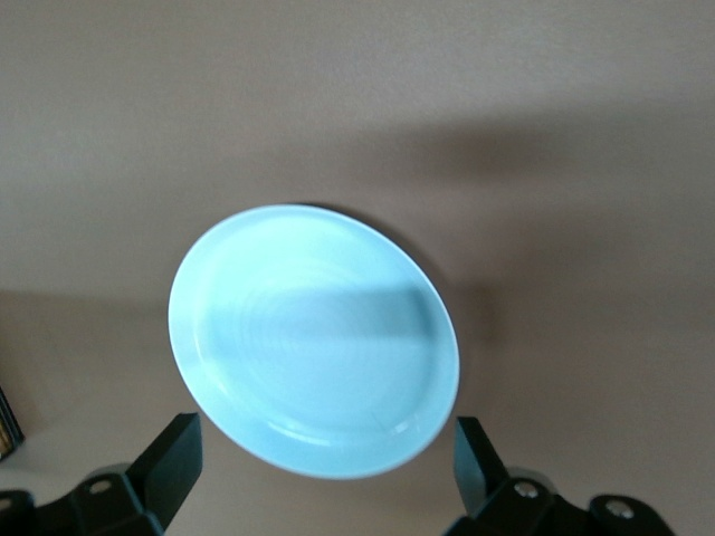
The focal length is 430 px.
Does the photo show a plate? Yes or no? -> yes
How far back from the lens is the spot at pixel (378,446)? Use a full sentence. -> Looking through the camera, the spot at pixel (378,446) is about 28.7 cm away.
Tell me the distance from the camera to the spot at pixel (451,123). Use a full sentence. -> The distance between the lens and the spot at pixel (451,123) is 21.6 cm.
